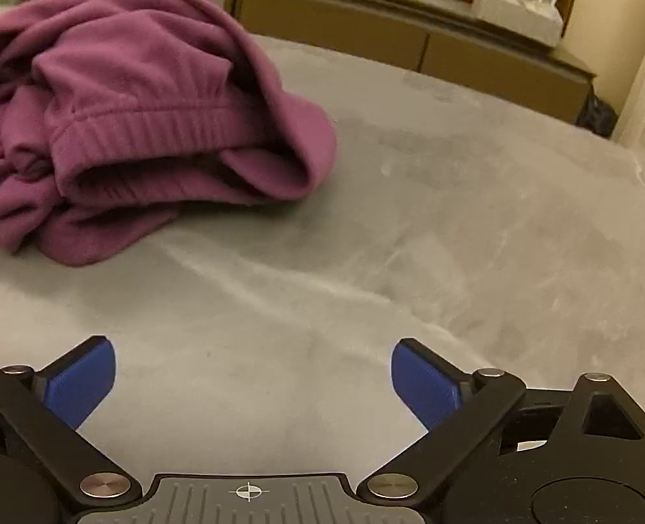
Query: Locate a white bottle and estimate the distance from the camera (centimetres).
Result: I can't tell, because I don't see any white bottle.
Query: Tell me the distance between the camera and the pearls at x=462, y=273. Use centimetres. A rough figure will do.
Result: I'd need a view that shows the pearls, and this one doesn't.
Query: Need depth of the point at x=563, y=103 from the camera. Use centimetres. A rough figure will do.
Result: The point at x=563, y=103 has a depth from the camera of 136 cm.
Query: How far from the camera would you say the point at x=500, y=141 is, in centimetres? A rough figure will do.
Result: Looking through the camera, the point at x=500, y=141 is about 43 cm away.
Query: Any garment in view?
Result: yes
